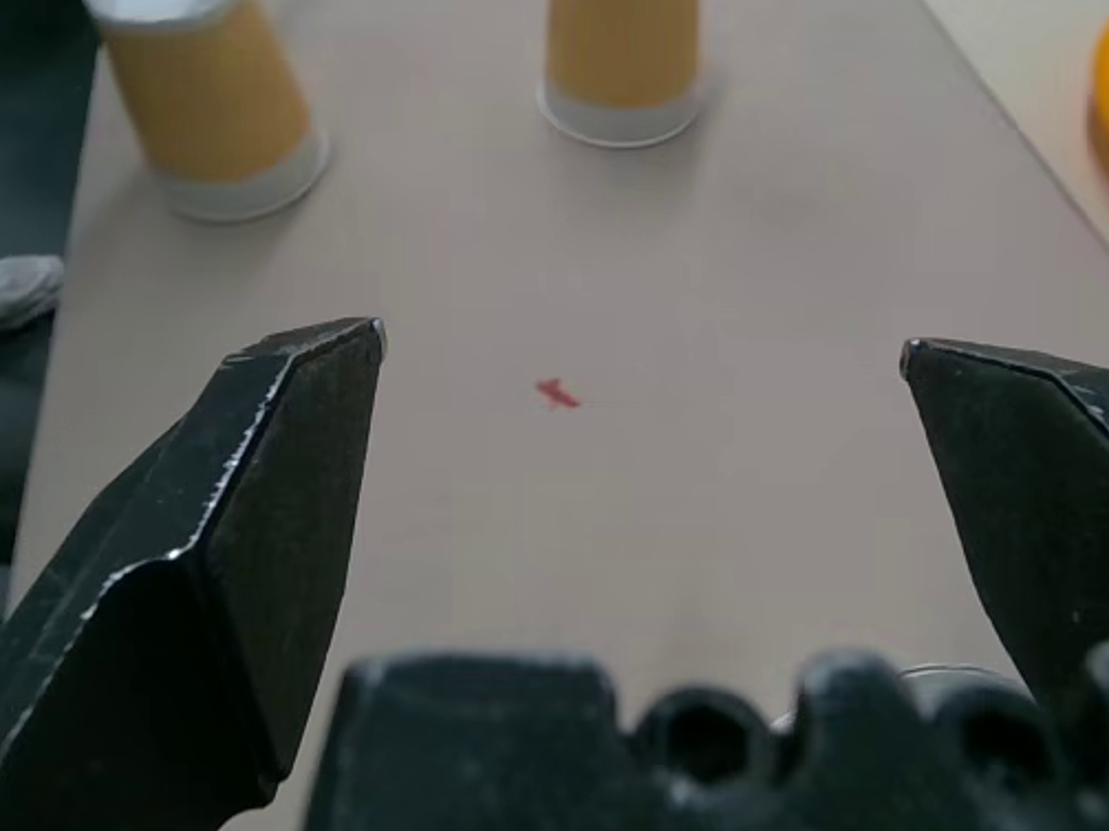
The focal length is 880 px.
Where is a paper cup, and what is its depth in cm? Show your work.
Location: (208, 87)
Edges: (129, 113), (279, 44)
Size in pixels = √((279 − 129)² + (113 − 44)²) = 165 px
Real size ≈ 5.8 cm
Depth = focal length × real size ÷ size in pixels = 880 × 5.8 ÷ 165 = 30.9 cm
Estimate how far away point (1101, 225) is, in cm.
34.0
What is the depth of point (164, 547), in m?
0.056
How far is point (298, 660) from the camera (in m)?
0.071
